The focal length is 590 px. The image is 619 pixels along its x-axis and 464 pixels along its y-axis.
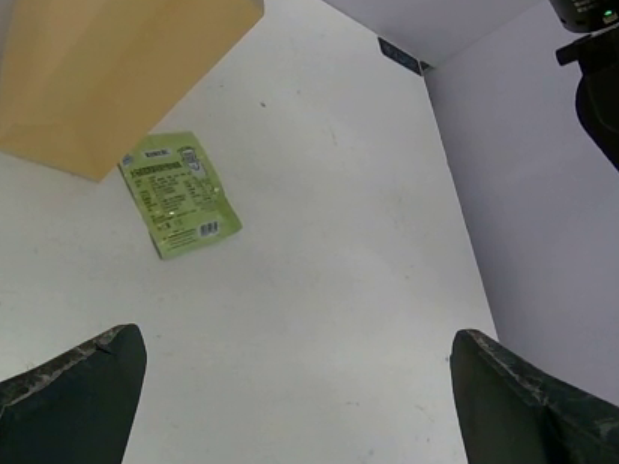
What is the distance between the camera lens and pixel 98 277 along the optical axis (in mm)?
428

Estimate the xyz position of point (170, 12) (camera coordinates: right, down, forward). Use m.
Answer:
(-0.074, -0.116, 0.320)

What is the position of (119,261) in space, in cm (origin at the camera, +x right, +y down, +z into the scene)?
(-14.4, 2.3, 44.6)

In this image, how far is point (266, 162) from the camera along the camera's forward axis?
612 mm

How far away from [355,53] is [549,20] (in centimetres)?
31.4

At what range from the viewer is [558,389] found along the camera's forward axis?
0.318 ft

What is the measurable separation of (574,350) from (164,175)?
2.063 ft

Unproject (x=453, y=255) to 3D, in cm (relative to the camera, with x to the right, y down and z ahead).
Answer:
(20.2, 3.4, 82.5)

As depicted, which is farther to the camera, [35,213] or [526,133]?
[526,133]

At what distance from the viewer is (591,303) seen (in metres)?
0.812

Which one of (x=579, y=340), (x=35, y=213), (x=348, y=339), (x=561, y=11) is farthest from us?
(x=579, y=340)

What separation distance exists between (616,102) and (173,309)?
33.5 centimetres

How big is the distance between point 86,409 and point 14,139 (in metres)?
0.340

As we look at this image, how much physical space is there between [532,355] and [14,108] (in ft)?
2.460

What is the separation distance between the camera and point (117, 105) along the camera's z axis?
15.01 inches

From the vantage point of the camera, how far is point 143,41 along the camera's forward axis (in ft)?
1.100

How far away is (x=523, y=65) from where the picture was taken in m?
0.926

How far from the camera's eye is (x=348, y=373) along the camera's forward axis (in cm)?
57.8

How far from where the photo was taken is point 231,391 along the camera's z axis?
471 mm

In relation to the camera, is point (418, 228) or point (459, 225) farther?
point (459, 225)

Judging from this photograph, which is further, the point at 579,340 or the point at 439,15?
the point at 439,15

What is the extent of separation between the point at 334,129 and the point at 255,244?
23.6cm

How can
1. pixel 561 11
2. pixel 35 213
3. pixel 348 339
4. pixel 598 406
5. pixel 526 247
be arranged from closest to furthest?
pixel 598 406, pixel 561 11, pixel 35 213, pixel 348 339, pixel 526 247
